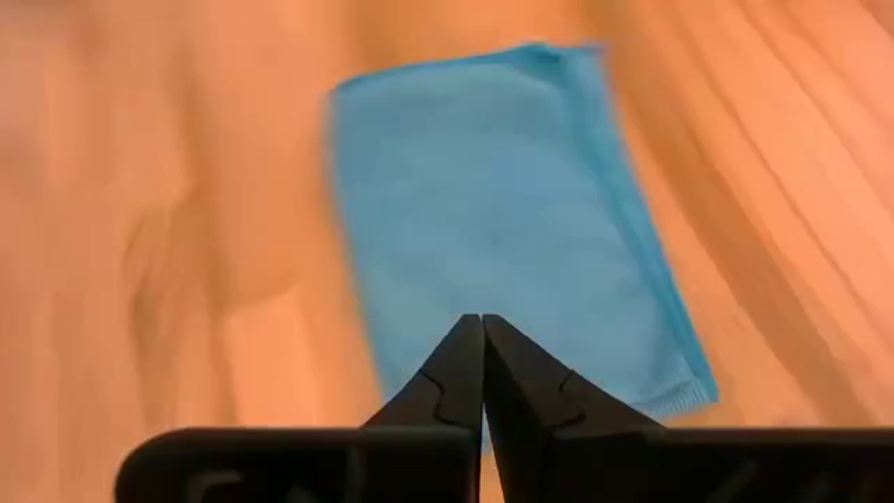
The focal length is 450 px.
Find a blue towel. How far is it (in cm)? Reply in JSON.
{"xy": [497, 225], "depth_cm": 23.8}
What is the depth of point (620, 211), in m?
0.231
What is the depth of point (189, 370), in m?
0.236
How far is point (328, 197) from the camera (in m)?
0.255
